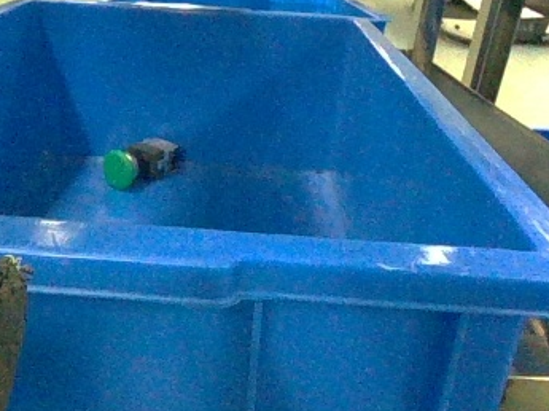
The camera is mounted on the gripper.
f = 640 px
### Give me the range from the camera to the large blue bin at (x=284, y=322). (Unit: cm)
21.0 cm.

